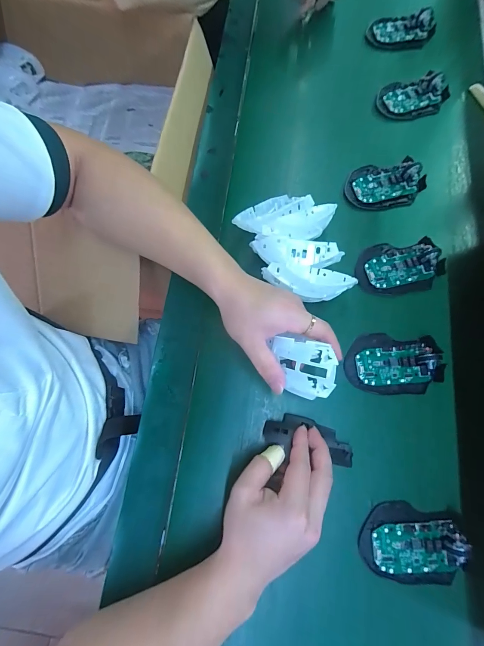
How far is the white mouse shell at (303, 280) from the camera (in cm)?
36.8
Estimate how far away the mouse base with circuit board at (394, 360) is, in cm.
36.7
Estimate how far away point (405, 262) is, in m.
0.39
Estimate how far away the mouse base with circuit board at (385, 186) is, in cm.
43.7
